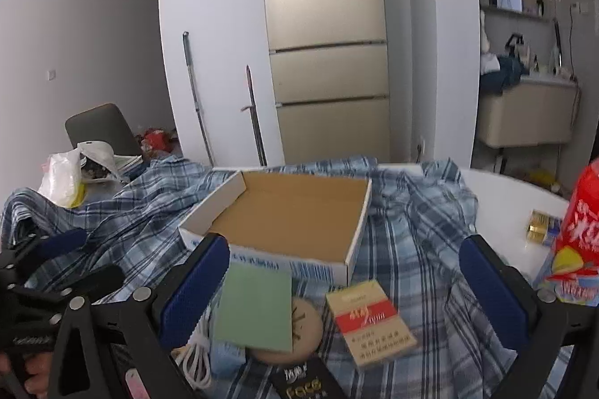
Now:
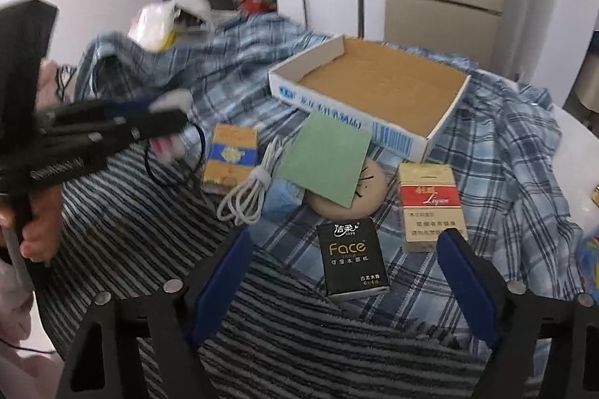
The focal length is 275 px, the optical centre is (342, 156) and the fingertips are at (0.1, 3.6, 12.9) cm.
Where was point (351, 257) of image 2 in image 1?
[310, 395]
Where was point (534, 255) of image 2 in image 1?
[487, 328]
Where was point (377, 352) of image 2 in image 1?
out of view
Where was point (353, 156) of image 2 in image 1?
[279, 302]
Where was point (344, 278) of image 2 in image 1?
out of view
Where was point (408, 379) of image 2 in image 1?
out of view
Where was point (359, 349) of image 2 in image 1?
out of view
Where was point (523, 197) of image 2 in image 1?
[457, 281]
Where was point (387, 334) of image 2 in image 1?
out of view
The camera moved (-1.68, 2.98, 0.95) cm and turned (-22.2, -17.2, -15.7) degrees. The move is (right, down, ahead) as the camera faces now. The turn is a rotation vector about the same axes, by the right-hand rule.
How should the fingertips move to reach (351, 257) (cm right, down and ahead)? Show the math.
Match in image 1: (310, 395)
Lens distortion: too large to triangulate
Depth by eye ≈ 20.2 cm
Right of the camera ≈ 0.7 cm
Down from the camera ≈ 7.8 cm
Offset = (right, down, depth) - fingertips = (0.7, 7.8, 20.2) - (0.1, 3.6, 12.9) = (0.6, 4.2, 7.3) cm
Between the fingers? no
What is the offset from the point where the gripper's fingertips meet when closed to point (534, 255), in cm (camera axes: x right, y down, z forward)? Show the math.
Match in image 1: (487, 328)
Lens distortion: too large to triangulate
Depth by eye ≈ 18.0 cm
Right of the camera ≈ 16.4 cm
Down from the camera ≈ 8.5 cm
Offset = (right, down, depth) - fingertips = (16.4, 8.5, 18.0) - (0.1, 3.6, 12.9) = (16.3, 4.9, 5.1) cm
Between the fingers? no
